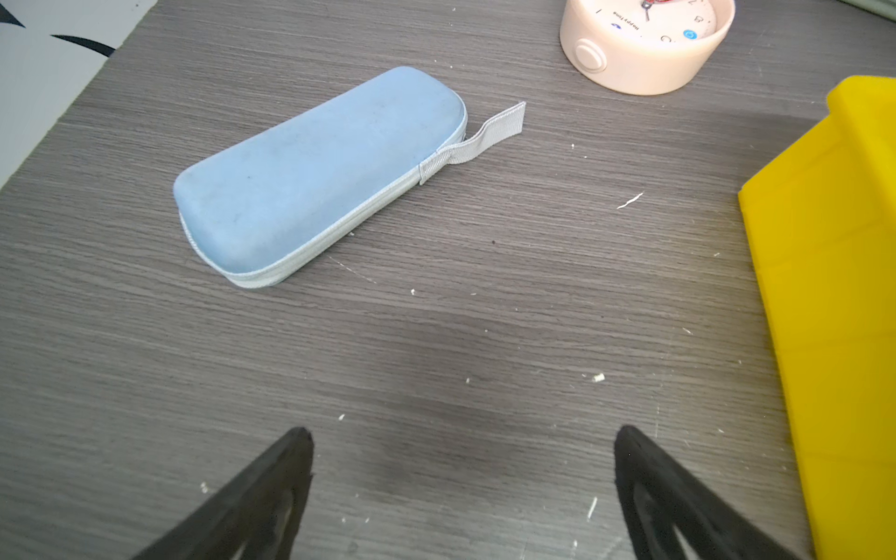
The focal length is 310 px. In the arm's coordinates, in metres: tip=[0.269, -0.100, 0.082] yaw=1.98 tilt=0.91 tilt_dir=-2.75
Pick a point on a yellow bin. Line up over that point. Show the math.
Yellow bin: pixel (819, 201)
Spot straight below the gripper: (449, 441)
Gap right in the image ≈ 0.196 m
Gap up in the image ≈ 0.107 m
Image right, in the arm's axes = (cos(yaw), sin(yaw)) = (cos(1.98), sin(1.98)) = (-0.398, 0.917)
Image up, in the arm's axes = (-sin(yaw), cos(yaw)) = (-0.917, -0.398)
Move = gap right × image right + gap up × image up = 0.196 × (-0.398, 0.917) + 0.107 × (-0.917, -0.398) = (-0.176, 0.137) m
Goal = tip + move = (0.269, -0.100) + (-0.176, 0.137) = (0.093, 0.037) m
Length of the move = √((-0.176)² + 0.137²) = 0.223 m
Lined up already (within 0.02 m)? 0.223 ≥ 0.02, so no
